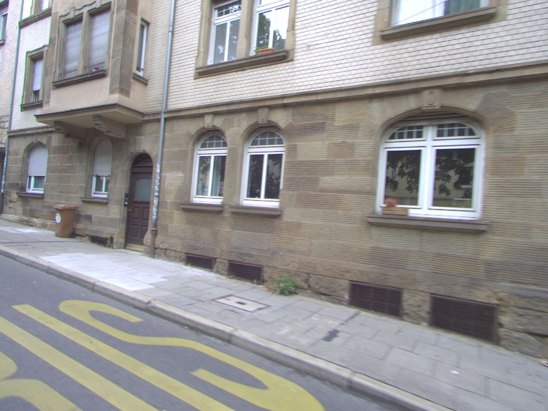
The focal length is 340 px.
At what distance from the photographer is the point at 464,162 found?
362 inches

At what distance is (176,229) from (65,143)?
570 centimetres

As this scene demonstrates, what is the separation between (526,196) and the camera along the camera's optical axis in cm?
479

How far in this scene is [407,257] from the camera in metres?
5.50

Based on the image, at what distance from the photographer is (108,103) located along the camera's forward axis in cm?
860

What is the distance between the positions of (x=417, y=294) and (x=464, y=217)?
1.38 meters

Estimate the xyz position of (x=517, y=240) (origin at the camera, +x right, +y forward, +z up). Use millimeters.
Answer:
(3446, 4786, -473)

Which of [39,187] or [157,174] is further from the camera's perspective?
[39,187]

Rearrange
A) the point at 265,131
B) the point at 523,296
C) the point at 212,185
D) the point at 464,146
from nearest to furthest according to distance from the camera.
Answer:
the point at 523,296 < the point at 464,146 < the point at 265,131 < the point at 212,185

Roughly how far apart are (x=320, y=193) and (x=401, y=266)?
188 cm

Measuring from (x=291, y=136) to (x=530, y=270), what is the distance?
4.39 metres

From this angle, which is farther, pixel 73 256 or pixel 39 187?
pixel 39 187

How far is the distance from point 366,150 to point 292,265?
2433mm

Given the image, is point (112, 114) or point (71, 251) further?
point (112, 114)

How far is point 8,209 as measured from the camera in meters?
12.6

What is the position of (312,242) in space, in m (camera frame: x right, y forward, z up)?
(0.72, 6.37, -0.67)

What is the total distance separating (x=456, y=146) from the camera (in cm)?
552

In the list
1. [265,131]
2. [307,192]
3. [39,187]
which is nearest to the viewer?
[307,192]

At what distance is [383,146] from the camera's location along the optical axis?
608 centimetres

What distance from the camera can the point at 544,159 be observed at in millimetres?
4725

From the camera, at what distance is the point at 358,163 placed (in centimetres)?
603

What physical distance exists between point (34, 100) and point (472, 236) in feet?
48.7

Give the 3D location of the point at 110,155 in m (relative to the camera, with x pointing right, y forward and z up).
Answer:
(-4.82, 10.00, 1.42)
